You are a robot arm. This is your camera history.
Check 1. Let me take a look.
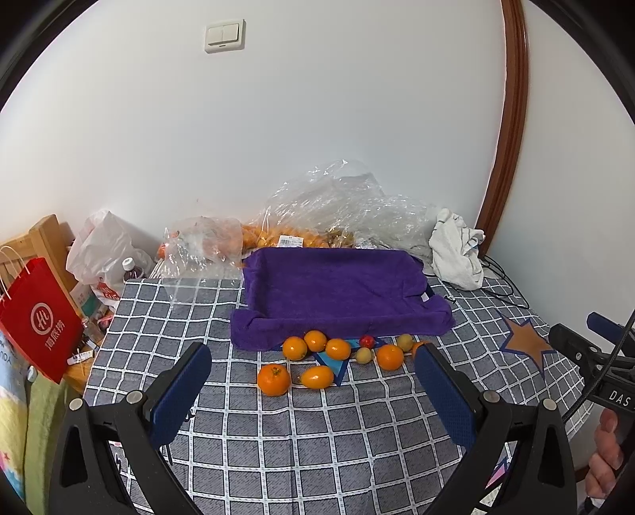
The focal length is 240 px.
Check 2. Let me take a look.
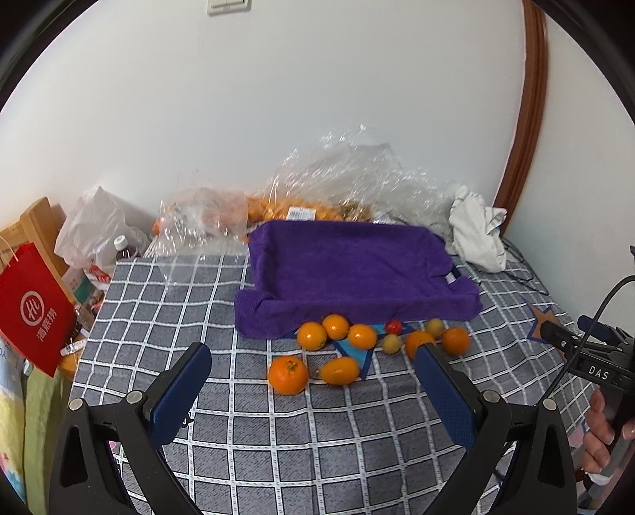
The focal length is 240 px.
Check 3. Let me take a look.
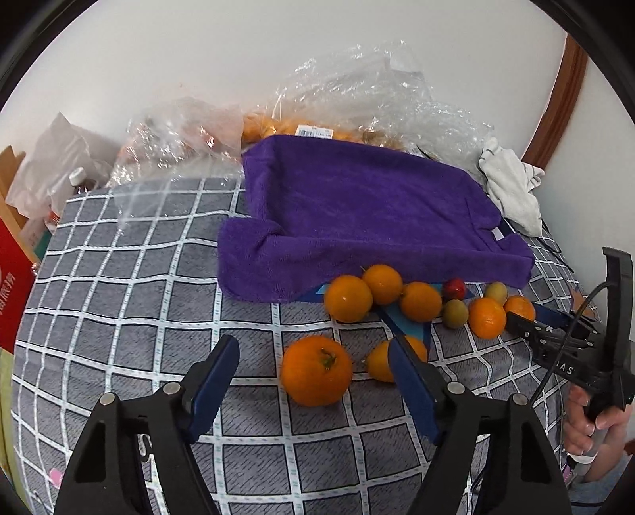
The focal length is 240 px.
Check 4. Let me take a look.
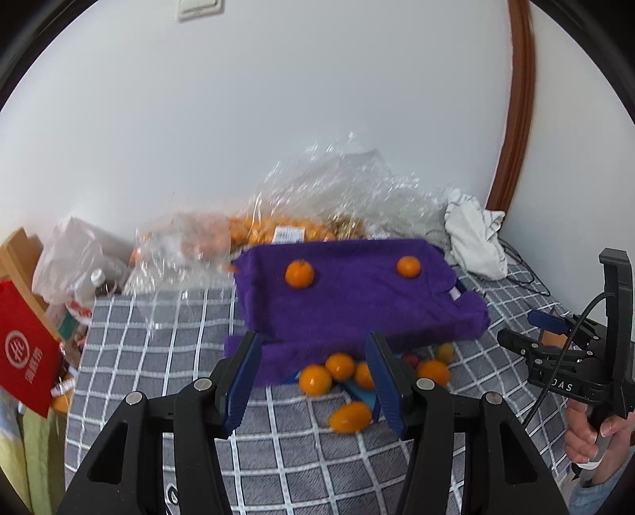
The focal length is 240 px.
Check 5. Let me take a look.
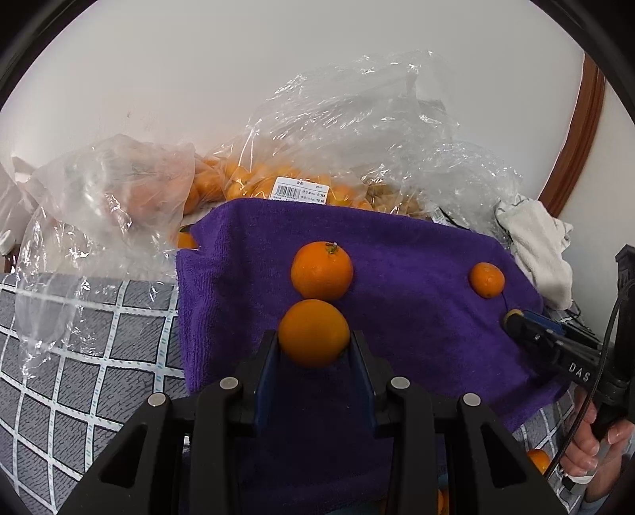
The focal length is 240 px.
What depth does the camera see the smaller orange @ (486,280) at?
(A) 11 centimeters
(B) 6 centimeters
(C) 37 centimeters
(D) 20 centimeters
D
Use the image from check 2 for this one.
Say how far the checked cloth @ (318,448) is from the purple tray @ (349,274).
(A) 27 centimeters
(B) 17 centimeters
A
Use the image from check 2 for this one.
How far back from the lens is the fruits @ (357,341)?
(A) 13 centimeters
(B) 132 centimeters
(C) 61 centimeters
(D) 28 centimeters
D
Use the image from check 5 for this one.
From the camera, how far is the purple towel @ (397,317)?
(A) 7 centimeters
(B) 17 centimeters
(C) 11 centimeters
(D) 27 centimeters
B
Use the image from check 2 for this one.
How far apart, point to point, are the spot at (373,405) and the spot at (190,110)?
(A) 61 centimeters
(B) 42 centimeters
A
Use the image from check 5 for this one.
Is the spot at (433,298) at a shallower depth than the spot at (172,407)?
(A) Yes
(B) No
B
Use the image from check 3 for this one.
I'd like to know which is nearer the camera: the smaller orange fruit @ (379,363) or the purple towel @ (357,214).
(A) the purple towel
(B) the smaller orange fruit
B
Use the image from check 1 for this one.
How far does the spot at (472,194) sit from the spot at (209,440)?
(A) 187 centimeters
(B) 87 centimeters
B
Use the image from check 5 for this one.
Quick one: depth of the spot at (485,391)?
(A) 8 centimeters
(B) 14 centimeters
B
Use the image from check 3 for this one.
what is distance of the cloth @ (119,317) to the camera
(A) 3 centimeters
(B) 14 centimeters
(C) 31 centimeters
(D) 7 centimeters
B
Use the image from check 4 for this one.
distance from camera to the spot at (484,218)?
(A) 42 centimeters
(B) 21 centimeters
A
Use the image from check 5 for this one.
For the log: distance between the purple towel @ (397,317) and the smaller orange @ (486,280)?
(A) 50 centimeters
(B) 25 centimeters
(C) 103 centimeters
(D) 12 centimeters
D
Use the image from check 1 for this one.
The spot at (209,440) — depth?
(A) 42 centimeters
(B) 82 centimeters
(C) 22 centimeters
C
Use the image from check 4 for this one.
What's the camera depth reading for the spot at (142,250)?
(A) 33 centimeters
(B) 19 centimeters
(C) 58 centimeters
A
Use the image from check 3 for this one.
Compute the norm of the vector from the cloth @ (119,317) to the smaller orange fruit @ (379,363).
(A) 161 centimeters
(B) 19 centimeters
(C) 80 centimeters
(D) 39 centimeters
B
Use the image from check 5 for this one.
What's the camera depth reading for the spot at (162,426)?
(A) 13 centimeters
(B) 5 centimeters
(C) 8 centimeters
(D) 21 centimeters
B
